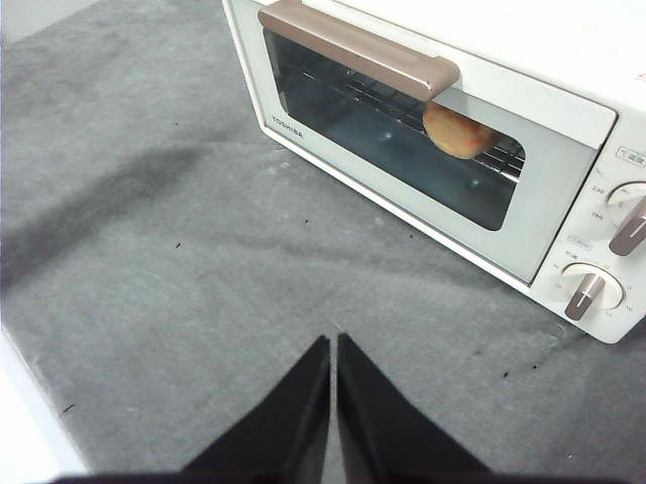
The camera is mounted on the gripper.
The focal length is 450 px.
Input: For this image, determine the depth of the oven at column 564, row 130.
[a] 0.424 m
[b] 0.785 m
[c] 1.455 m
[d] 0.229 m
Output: [d] 0.229 m
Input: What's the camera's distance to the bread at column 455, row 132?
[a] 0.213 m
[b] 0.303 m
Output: [b] 0.303 m
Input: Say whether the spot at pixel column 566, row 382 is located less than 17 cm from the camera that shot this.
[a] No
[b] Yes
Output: [a] No
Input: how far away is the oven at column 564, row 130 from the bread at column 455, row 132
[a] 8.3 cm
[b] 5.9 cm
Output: [a] 8.3 cm
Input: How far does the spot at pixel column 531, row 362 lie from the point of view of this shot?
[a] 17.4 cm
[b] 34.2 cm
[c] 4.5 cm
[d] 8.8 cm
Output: [b] 34.2 cm
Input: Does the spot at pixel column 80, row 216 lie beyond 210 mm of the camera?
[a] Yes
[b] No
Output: [a] Yes
